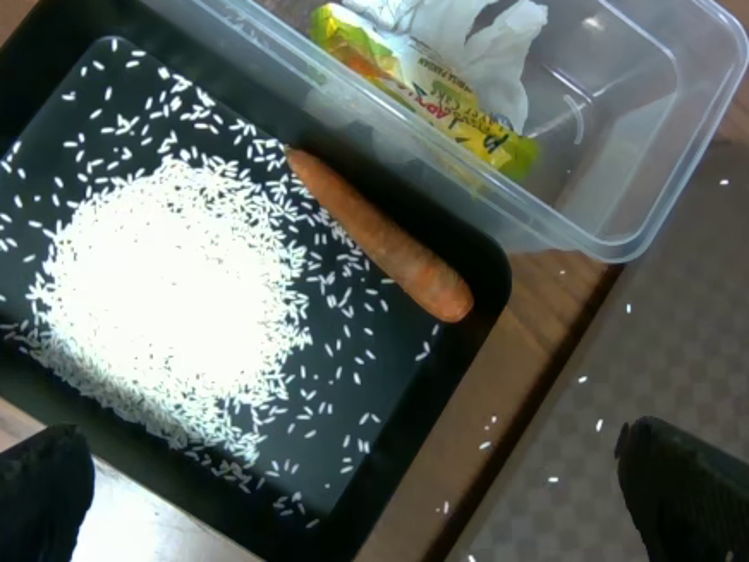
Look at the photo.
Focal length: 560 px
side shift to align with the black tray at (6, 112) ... left 17.6 cm
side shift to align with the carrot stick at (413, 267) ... right 3.3 cm
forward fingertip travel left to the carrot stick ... 18.9 cm
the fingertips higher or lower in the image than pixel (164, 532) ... higher
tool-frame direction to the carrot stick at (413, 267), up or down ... down
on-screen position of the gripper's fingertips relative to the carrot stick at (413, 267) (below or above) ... below
